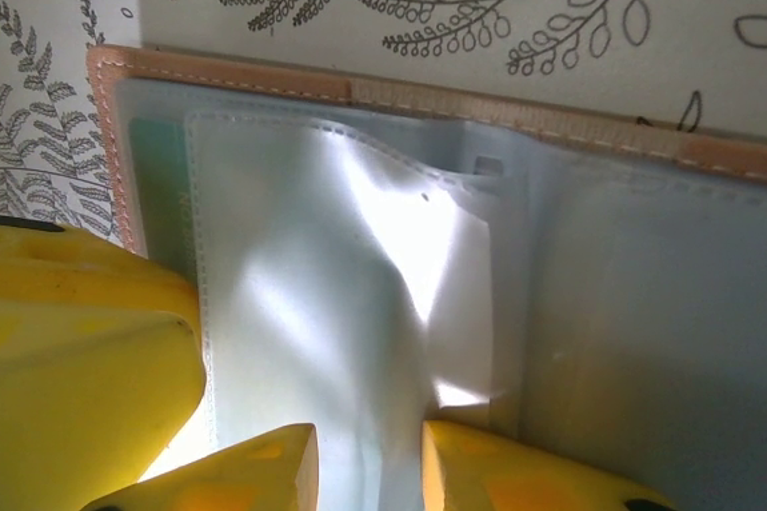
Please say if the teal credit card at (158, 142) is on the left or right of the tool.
left
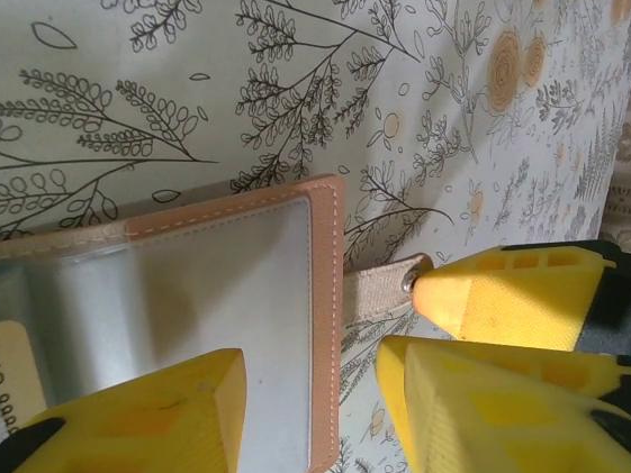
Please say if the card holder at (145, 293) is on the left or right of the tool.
left
